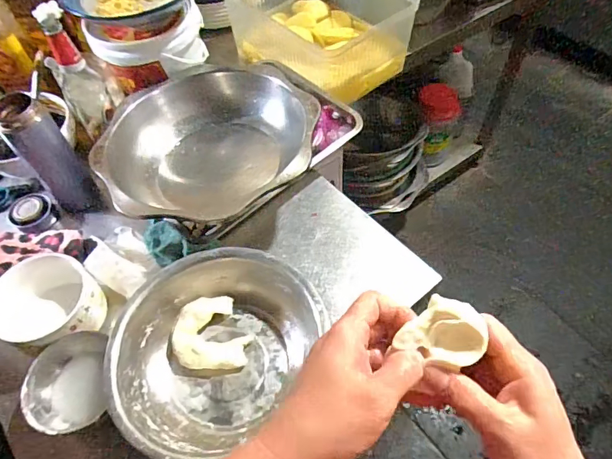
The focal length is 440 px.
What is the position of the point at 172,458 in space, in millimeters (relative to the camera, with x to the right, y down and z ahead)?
(-145, 249, 482)

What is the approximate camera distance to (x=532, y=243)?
5.601 ft

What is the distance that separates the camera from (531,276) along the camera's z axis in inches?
66.90

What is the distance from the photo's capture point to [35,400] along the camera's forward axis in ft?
1.842

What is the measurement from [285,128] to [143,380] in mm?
450

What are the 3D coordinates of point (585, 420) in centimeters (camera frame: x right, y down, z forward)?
(93.6, 63.8, 147.2)

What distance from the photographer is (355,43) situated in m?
0.856

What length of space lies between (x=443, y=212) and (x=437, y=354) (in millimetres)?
1547

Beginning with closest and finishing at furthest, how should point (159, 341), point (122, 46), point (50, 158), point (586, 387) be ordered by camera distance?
point (159, 341)
point (50, 158)
point (122, 46)
point (586, 387)

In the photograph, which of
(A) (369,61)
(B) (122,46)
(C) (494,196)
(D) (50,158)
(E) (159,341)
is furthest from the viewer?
(C) (494,196)

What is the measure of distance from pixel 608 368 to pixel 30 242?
168.1cm

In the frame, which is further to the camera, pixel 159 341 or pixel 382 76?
pixel 382 76

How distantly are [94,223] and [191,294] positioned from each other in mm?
241

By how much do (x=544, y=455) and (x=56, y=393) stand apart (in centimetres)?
56.7

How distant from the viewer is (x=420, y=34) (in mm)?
1280

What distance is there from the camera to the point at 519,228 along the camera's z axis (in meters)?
1.735

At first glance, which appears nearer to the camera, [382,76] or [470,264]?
[382,76]

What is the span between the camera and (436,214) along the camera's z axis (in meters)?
1.750

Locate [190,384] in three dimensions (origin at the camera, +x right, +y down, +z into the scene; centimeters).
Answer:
(-15.9, 21.5, 61.5)

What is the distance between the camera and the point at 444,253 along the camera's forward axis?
1.787 metres

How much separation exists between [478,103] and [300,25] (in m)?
0.993

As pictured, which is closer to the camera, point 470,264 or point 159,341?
point 159,341

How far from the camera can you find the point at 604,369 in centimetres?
146.3
